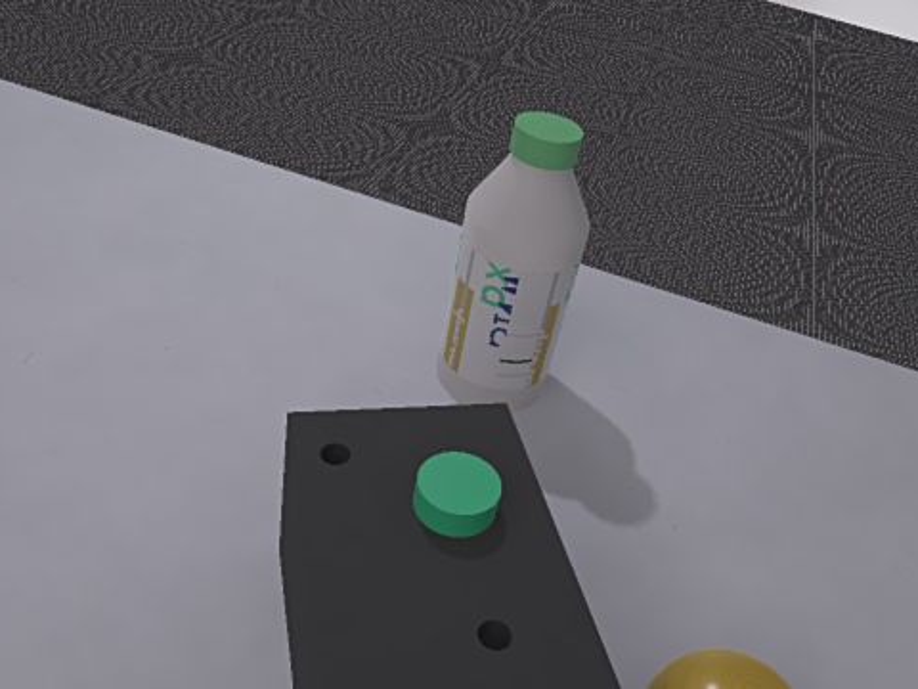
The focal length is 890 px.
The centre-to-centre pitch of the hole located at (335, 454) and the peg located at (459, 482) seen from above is 4.4 cm.
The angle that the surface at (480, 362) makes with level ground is 90 degrees.
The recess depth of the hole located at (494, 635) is 0.8 cm.
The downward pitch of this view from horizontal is 37 degrees.
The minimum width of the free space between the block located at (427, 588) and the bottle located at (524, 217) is 7.9 cm.
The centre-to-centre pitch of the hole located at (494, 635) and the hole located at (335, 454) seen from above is 8.3 cm.
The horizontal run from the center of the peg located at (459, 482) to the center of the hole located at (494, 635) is 4.9 cm.
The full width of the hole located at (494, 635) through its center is 1.0 cm.
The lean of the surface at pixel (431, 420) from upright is 90 degrees.
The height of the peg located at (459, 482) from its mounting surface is 1.0 cm.
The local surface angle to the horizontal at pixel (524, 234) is 62 degrees.
